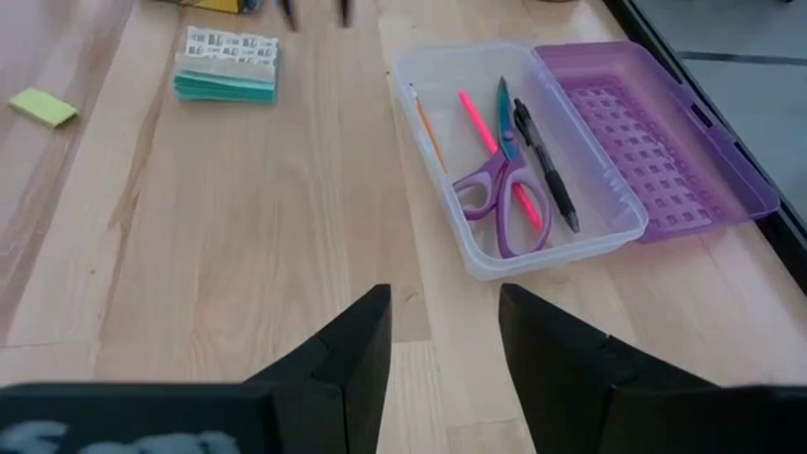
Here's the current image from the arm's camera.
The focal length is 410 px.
the pink pencil at 467,101 L/R of the fingertips	right
shift to point the gripper at the tiny yellow block (centimeters; use signs: + is right and up)	(-28.6, +3.8)
approach-axis distance from the gripper tips to the tiny yellow block (centimeters)	21.5
depth of the pink pencil at 467,101 (centimeters)	36.3
Image vertical correction to aim the gripper at the pink pencil at 467,101	up
